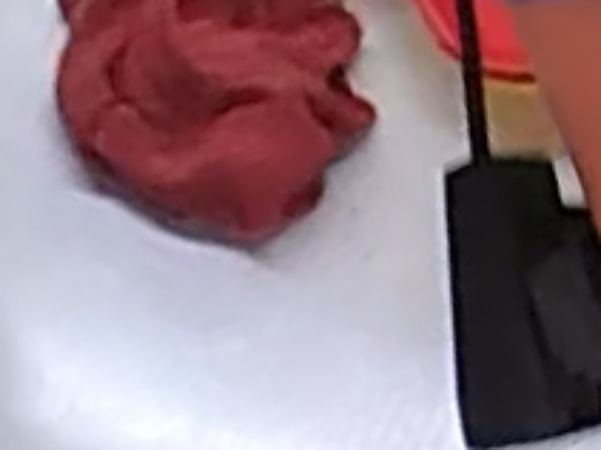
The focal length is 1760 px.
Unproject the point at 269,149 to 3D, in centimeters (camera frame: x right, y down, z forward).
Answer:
(-1.2, -2.9, 67.4)

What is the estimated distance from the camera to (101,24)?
2.335 ft

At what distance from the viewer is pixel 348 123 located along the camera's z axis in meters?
0.693

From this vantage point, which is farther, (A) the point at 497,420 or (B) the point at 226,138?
(B) the point at 226,138

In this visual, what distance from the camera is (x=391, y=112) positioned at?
722 millimetres

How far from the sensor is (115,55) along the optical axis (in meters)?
0.704

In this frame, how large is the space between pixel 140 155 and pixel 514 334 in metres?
0.299

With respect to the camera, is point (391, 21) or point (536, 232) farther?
point (391, 21)

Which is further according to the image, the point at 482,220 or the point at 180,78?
the point at 180,78

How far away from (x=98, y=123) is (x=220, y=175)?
55 mm

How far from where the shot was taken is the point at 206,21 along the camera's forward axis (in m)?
0.702

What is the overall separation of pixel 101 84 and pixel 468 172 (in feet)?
0.998

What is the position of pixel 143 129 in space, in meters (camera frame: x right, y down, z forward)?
(-0.061, -0.037, 0.689)

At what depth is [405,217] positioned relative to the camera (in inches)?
27.94

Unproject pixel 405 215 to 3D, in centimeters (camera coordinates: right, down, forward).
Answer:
(4.2, -0.4, 70.9)

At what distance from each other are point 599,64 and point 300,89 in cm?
29.5

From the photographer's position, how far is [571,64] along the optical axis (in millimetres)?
391

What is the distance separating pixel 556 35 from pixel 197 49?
1.057ft

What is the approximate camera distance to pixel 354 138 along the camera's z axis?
0.697 m

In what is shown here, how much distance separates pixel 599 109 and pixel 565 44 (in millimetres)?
17

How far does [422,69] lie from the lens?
0.716 m
